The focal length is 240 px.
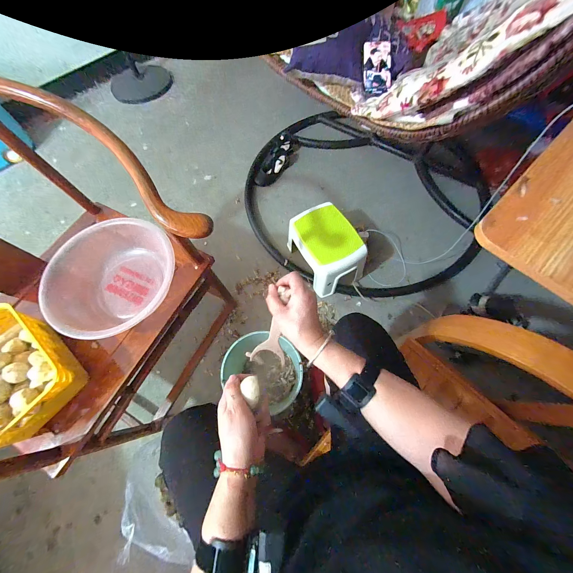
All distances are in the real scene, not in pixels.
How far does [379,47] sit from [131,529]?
1304mm

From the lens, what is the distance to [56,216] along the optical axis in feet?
4.07

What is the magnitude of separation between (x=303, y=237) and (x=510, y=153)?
1093mm

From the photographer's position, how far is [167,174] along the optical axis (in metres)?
1.29

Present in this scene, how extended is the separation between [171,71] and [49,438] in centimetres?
212.0

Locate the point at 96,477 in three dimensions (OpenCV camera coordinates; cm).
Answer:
(-64.8, 65.1, 83.4)

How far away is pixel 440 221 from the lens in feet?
3.94

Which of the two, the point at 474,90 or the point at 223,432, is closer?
the point at 223,432

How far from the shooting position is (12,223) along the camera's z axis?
118.9cm

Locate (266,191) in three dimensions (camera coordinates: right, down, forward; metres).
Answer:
(-0.102, -0.490, 1.255)

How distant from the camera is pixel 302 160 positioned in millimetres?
1319

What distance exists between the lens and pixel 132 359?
1.901 ft

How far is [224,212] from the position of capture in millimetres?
1210

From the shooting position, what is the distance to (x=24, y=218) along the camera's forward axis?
120.2cm

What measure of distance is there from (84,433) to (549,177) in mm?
990

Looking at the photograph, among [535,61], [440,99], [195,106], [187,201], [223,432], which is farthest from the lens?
[195,106]

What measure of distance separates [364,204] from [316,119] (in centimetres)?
67.8

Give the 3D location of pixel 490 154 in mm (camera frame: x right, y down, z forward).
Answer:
(985, -638, 1178)

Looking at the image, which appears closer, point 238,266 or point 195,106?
point 238,266

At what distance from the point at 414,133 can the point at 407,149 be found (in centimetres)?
84.5

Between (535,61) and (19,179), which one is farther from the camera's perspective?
(19,179)

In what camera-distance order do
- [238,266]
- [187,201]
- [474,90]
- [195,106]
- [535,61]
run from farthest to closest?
[195,106]
[187,201]
[238,266]
[474,90]
[535,61]

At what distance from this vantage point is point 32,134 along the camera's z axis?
4.346 feet
